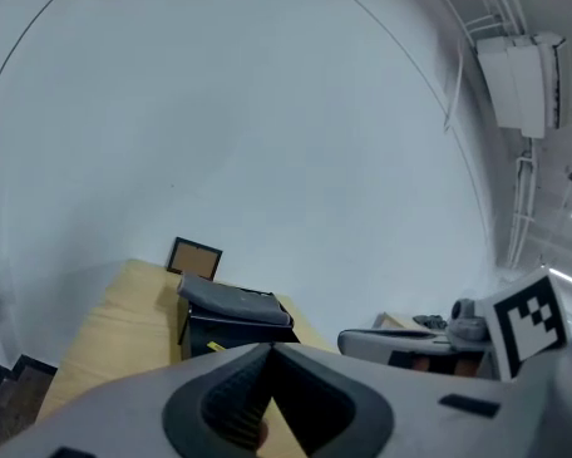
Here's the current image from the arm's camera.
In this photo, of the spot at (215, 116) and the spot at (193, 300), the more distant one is the spot at (215, 116).
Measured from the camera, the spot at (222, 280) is 601 mm away.
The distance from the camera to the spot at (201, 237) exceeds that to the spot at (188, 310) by 264 mm.
